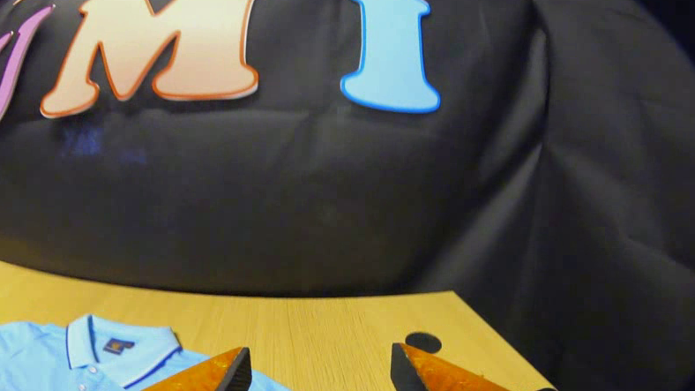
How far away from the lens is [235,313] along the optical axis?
1.113 feet

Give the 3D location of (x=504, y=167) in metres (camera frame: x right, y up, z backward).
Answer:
(0.321, 0.074, -0.513)

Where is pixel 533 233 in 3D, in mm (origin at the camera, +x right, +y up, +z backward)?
(442, -85, -556)

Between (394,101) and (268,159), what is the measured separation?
20.9 centimetres

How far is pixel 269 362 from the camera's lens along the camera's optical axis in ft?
0.829

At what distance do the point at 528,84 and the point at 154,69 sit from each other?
0.729 metres

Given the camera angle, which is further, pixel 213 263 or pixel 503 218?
pixel 503 218

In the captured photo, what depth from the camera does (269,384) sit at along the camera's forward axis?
0.221 metres

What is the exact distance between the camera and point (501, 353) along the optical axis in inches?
11.35

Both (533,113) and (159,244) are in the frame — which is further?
(533,113)

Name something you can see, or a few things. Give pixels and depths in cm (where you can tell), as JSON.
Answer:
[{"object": "light blue polo shirt", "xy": [49, 365]}, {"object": "wooden table", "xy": [305, 326], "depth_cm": 33.3}]

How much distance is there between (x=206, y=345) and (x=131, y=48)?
481 millimetres

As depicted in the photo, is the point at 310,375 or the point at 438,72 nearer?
the point at 310,375

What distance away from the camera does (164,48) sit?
283 millimetres

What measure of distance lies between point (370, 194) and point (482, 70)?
36.0 centimetres

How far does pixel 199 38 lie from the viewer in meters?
0.298

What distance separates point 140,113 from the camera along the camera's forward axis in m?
0.295

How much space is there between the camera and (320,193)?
0.400 meters
